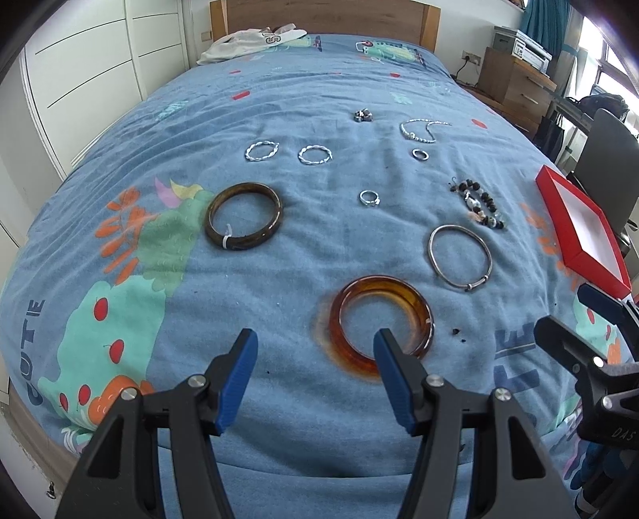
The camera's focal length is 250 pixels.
**Question:** In three-dimensional space, how far apart are the spot at (209, 321) and the spot at (249, 462)? A rough figure will do.
**Answer:** 10 cm

**Question:** Depth of the spot at (387, 171) minus depth of the spot at (249, 462)? A rough figure will do.
**Answer:** 14 cm

**Question:** Is the spot at (380, 355) at less than 7 cm from the camera?
**Answer:** no

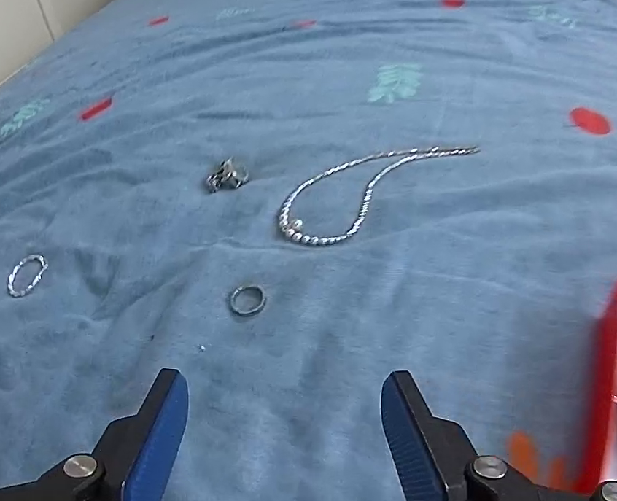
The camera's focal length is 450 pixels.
**Question:** In three-dimensional space, how far apart are the spot at (548, 101) and the spot at (33, 25)? A rough figure will do.
**Answer:** 153 cm

**Question:** Is the spot at (160, 469) at less than 20 cm from the camera?
**Answer:** yes

